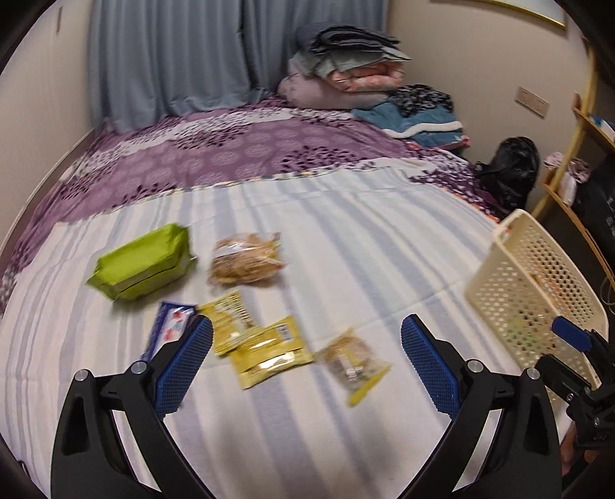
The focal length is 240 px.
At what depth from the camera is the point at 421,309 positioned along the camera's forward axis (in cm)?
26.4

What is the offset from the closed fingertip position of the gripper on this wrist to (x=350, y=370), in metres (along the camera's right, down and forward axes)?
(0.041, 0.072, 0.061)

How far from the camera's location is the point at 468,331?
9.40 inches

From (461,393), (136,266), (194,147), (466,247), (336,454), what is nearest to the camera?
(461,393)

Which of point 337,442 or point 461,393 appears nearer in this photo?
point 461,393

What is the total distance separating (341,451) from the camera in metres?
0.15

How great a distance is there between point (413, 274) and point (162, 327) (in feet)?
1.09

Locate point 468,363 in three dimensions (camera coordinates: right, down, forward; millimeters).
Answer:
(59, 40, 63)

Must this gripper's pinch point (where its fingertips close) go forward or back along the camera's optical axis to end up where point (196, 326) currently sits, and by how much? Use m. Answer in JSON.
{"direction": "back", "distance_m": 0.038}

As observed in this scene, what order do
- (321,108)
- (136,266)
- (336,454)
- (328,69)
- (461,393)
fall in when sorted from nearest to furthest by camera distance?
1. (461,393)
2. (336,454)
3. (136,266)
4. (328,69)
5. (321,108)

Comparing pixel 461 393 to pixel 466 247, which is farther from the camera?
pixel 466 247

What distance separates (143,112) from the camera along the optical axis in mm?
896

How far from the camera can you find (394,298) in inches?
10.90

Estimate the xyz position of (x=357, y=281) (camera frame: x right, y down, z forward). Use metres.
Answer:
(0.067, 0.038, 0.296)

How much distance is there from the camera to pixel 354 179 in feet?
2.07

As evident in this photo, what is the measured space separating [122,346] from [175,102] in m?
1.34

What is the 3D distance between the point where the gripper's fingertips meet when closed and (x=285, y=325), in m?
0.12

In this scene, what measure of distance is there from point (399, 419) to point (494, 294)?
19.1cm

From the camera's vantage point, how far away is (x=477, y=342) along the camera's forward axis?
0.23 meters

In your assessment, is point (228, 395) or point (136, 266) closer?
point (228, 395)

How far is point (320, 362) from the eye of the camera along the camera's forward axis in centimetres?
22.0

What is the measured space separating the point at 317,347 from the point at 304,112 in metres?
1.16

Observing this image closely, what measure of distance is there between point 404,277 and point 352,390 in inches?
6.69

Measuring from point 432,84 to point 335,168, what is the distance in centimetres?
103.2

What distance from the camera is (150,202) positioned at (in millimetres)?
512

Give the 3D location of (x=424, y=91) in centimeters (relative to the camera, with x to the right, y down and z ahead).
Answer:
(62.9, -84.6, 91.4)

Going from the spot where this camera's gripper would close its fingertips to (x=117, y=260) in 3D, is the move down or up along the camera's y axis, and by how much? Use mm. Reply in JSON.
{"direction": "up", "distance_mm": 25}
